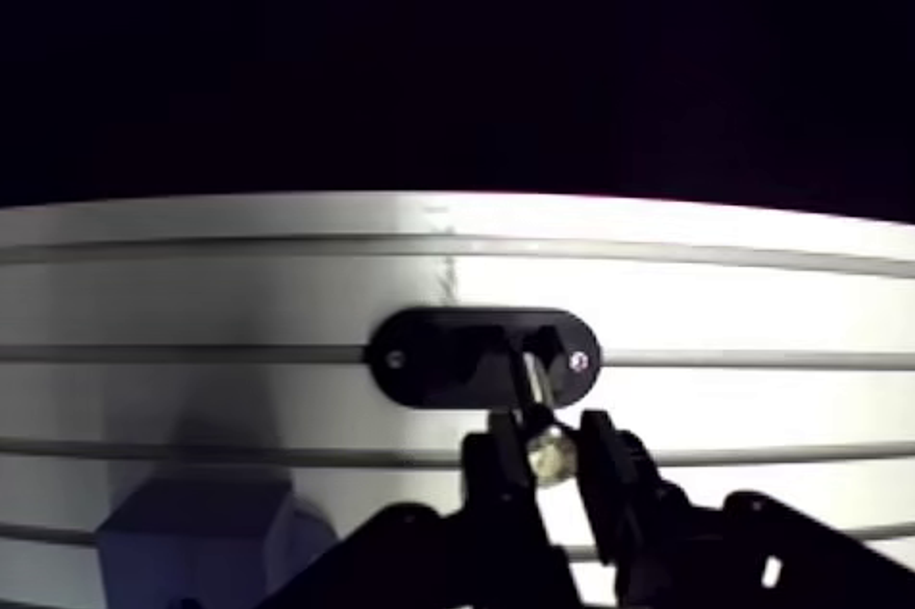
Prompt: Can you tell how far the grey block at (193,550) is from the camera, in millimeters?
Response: ~280 millimeters

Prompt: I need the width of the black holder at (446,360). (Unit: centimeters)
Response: ~4.4 centimeters

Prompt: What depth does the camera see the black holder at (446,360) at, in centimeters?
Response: ~32.1 centimeters

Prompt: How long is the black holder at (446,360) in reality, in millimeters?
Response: ~107 millimeters

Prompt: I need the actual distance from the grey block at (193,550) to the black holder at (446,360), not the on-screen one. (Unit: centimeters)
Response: ~13.4 centimeters

